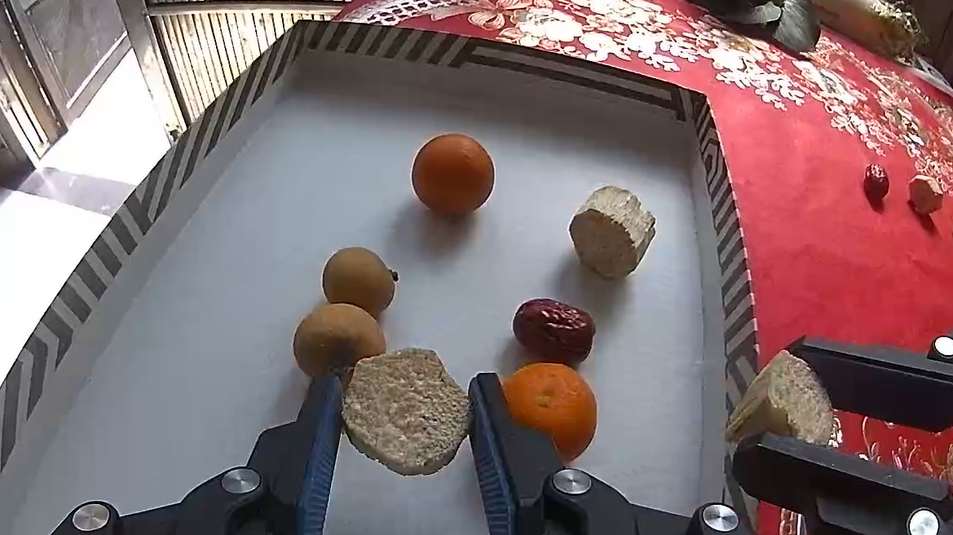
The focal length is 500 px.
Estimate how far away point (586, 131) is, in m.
0.239
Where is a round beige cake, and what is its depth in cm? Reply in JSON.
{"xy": [407, 410], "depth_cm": 11.0}
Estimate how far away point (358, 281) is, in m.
0.166
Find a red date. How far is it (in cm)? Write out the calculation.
Pixel: (553, 329)
Edge pixels: (512, 326), (594, 337)
Size in the image = √((594 − 512)² + (337 − 326)²) = 83 px
Physical size ≈ 2.8 cm
Distance from the camera = focal length × physical size ÷ size in the image = 500 × 2.8 ÷ 83 = 16.9 cm
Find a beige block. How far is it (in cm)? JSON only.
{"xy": [613, 231], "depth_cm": 16.9}
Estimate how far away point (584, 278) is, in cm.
18.8
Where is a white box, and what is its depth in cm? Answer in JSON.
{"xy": [213, 260], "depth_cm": 19.6}
